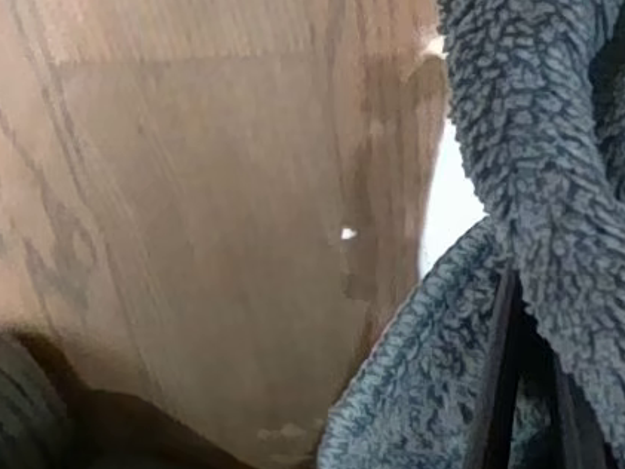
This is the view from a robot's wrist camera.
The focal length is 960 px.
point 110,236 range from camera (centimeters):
54.0
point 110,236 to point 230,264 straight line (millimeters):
64
